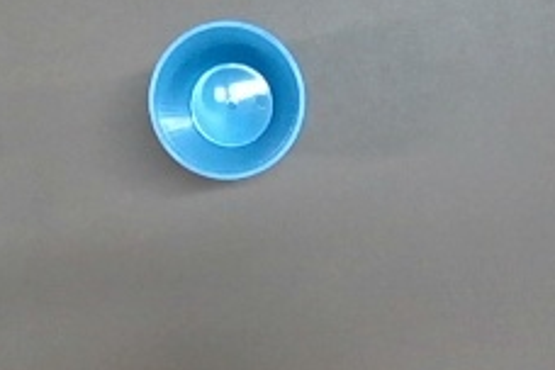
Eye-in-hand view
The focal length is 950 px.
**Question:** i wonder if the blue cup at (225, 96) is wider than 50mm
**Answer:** Yes.

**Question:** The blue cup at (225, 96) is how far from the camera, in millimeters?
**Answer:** Approx. 567mm.

